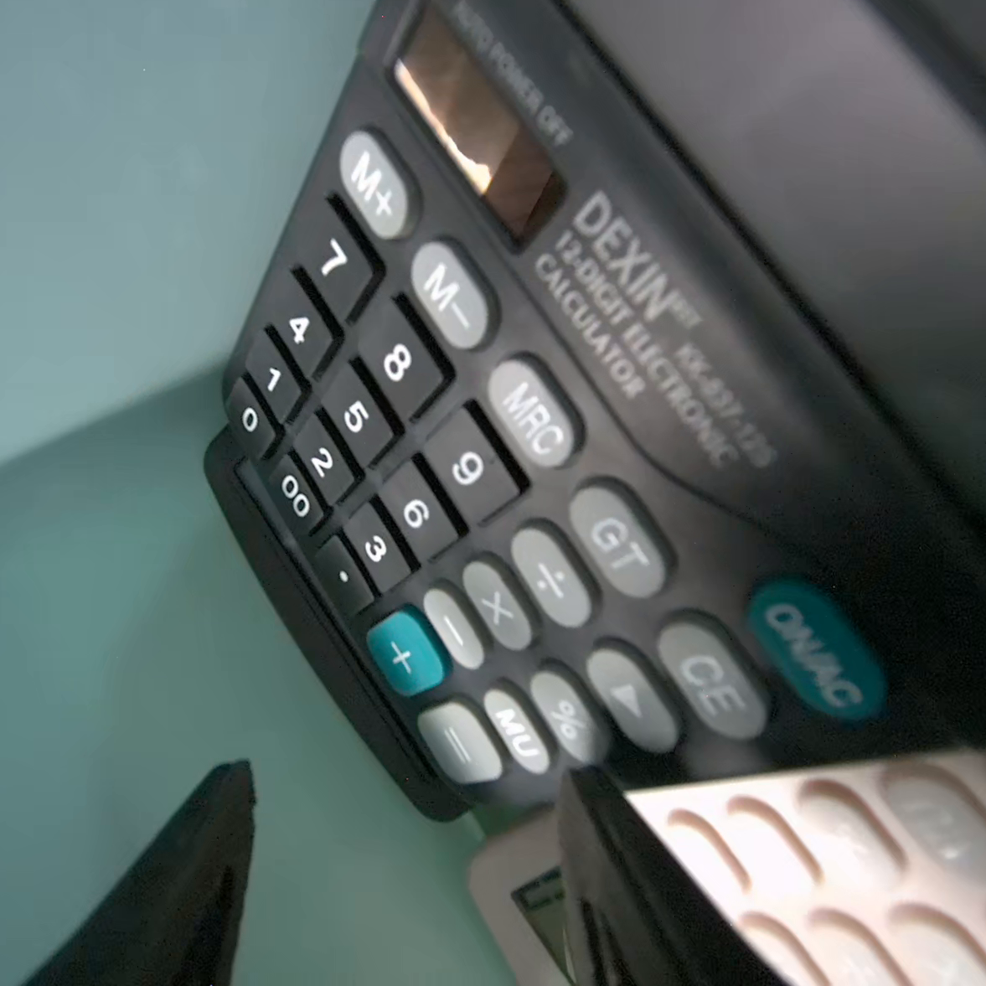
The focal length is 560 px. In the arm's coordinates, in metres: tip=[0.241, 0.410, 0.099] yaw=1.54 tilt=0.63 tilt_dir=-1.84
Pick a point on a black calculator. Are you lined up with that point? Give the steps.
Black calculator: pixel (500, 397)
Going straight down, the gripper lands at: (475, 720)
Error right in the image ≈ 0.005 m
Error up in the image ≈ 0.062 m
Image right, in the arm's axes = (cos(yaw), sin(yaw)) = (cos(1.54), sin(1.54)) = (0.031, 1.000)
Image up, in the arm's axes = (-sin(yaw), cos(yaw)) = (-1.000, 0.031)
Move = error right × image right + error up × image up = 0.005 × (0.031, 1.000) + 0.062 × (-1.000, 0.031) = (-0.062, 0.007) m
Goal = tip + move = (0.241, 0.410) + (-0.062, 0.007) = (0.179, 0.417) m
Distance to move = √((-0.062)² + 0.007²) = 0.062 m
Lined up (within 0.02 m)? 0.062 ≥ 0.02, so no
